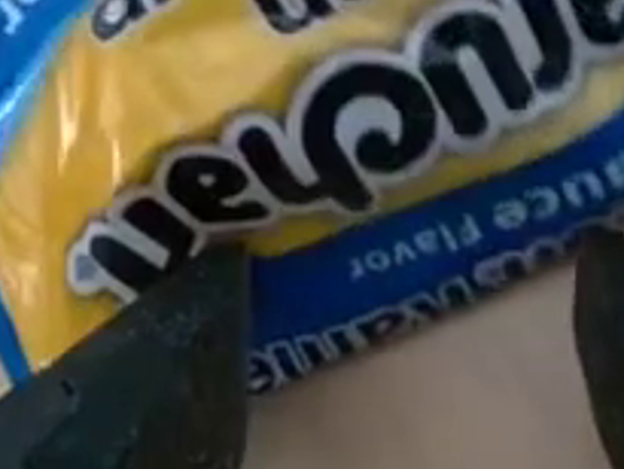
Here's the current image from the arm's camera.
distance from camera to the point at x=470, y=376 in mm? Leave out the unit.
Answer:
117
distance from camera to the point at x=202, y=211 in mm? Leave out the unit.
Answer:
108
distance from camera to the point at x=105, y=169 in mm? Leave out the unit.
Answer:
107
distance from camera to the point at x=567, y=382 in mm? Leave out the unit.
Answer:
112
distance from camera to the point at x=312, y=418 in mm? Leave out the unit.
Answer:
122
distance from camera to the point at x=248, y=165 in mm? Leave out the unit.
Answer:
105
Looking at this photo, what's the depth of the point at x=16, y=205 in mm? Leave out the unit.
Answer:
113
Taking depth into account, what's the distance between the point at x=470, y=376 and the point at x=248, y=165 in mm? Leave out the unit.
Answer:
36
